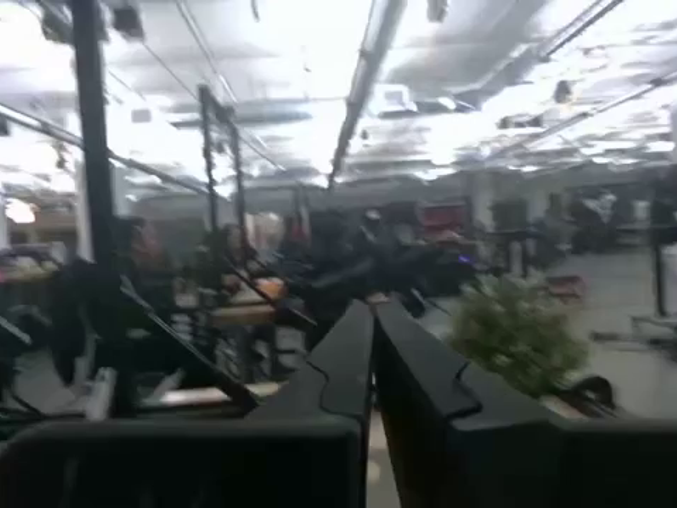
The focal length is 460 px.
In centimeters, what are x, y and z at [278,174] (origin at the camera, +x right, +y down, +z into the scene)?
(-65.8, -87.7, 500.8)

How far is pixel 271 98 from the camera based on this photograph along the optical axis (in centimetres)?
490.9

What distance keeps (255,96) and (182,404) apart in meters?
4.549

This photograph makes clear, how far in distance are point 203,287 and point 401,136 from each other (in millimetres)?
3379

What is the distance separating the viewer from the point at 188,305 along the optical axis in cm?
212.7

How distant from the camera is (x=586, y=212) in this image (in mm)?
4802

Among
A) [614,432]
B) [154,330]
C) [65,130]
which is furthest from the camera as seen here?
[65,130]

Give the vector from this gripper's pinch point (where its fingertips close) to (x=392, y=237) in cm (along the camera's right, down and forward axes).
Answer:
(7.1, -4.2, 57.0)

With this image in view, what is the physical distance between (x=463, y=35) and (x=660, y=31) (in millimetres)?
1781

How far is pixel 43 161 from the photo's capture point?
4.478 m

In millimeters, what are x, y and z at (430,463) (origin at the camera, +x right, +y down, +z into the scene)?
(14, 31, 68)

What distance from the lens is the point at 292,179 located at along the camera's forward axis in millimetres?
5027

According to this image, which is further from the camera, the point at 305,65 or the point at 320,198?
the point at 320,198

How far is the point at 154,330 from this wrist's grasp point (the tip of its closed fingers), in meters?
0.718

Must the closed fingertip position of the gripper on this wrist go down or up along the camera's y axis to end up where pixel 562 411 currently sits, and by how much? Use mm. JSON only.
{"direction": "down", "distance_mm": 219}

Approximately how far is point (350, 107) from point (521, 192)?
2043 millimetres

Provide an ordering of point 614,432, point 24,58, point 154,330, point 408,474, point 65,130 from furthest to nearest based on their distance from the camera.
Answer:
point 65,130 > point 24,58 > point 154,330 > point 408,474 > point 614,432

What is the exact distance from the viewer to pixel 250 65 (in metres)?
4.326

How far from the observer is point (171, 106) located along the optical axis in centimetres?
454.4

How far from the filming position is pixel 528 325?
53.8cm

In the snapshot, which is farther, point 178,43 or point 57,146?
point 57,146

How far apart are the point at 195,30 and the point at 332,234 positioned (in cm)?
383.7

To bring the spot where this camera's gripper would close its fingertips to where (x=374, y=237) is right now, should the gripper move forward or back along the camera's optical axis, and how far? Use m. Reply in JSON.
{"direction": "forward", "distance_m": 0.567}

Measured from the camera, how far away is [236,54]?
13.637ft

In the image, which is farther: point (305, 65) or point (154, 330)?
point (305, 65)

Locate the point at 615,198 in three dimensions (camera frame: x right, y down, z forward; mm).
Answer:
(2873, -580, 4733)

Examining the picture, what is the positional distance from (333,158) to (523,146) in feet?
6.720
